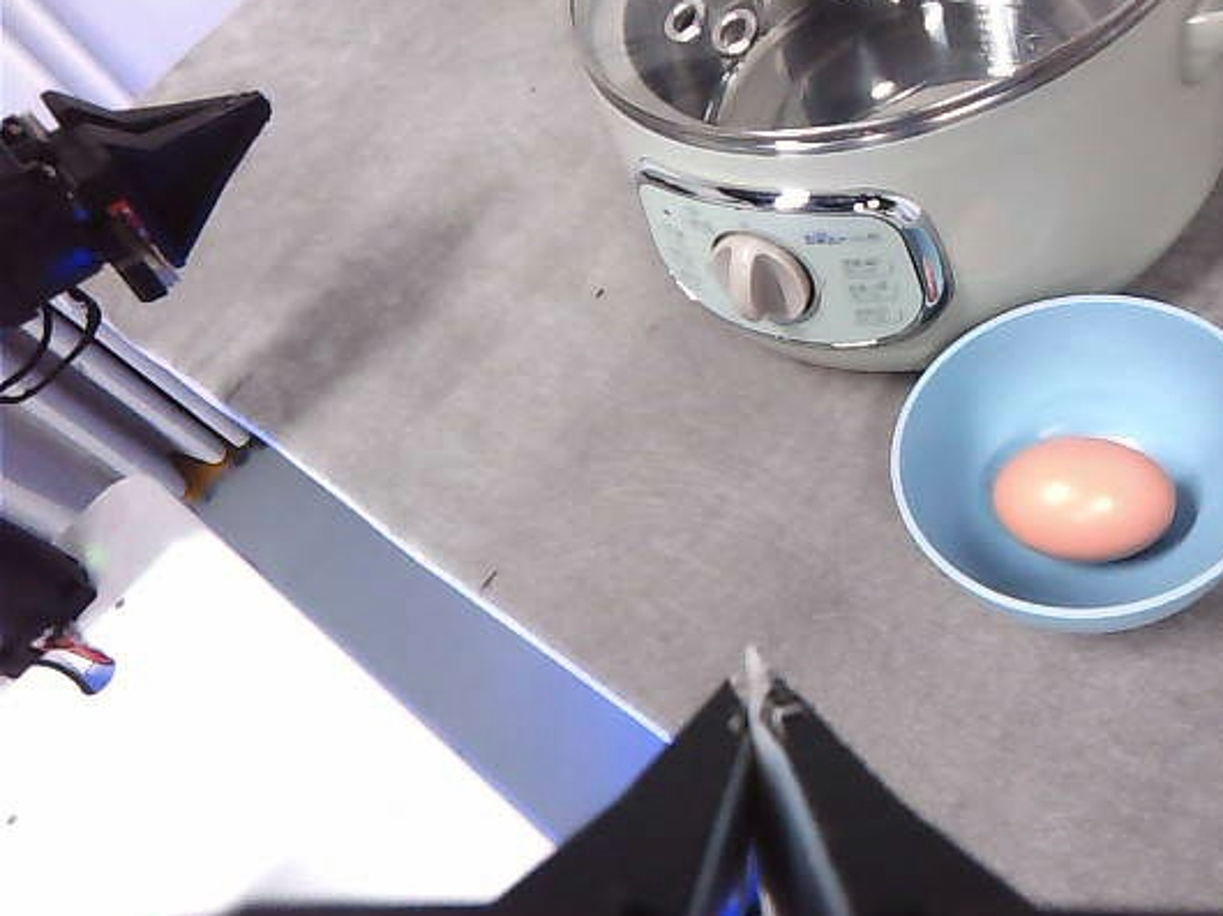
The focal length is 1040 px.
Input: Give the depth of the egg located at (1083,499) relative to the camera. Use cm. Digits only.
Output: 34.5
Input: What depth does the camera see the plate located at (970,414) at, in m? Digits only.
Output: 0.381
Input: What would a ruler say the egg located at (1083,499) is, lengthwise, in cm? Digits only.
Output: 6.1
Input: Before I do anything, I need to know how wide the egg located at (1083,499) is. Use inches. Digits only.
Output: 1.7
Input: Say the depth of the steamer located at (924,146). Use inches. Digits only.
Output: 12.4
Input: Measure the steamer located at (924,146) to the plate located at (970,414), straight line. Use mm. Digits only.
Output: 104
